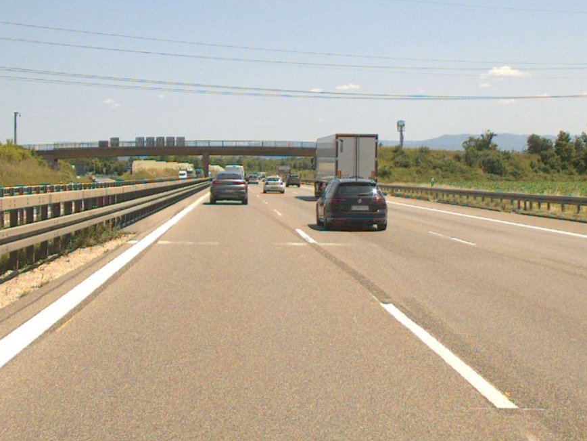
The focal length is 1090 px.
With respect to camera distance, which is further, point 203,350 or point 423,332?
point 423,332

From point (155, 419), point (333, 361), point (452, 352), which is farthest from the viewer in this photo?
point (452, 352)

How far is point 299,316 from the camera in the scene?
460 inches

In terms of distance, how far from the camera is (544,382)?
8.26m

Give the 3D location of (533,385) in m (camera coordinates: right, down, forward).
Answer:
(1.77, 1.15, 8.17)

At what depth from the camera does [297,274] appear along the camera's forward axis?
16758 mm

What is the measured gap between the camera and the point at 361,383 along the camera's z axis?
8111 millimetres

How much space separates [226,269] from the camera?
17.2 m

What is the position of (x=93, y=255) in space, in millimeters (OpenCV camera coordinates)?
(-3769, 621, 20547)

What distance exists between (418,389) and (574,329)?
3.71 metres

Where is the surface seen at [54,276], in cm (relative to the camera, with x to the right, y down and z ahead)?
(-359, 79, 1633)

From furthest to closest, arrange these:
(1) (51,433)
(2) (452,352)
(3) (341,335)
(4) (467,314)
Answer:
1. (4) (467,314)
2. (3) (341,335)
3. (2) (452,352)
4. (1) (51,433)

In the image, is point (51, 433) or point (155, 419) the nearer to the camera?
point (51, 433)

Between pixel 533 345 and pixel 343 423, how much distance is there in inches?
147

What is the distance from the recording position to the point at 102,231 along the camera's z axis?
2485 centimetres

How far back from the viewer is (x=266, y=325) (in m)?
11.2

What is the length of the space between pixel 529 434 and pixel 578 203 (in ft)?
122

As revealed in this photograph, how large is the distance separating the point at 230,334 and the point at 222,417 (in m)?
3.50

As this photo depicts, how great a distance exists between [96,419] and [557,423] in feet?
9.41

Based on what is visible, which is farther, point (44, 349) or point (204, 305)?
point (204, 305)

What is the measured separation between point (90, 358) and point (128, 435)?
9.20 feet

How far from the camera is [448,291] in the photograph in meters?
14.5

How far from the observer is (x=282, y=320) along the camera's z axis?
1137 centimetres
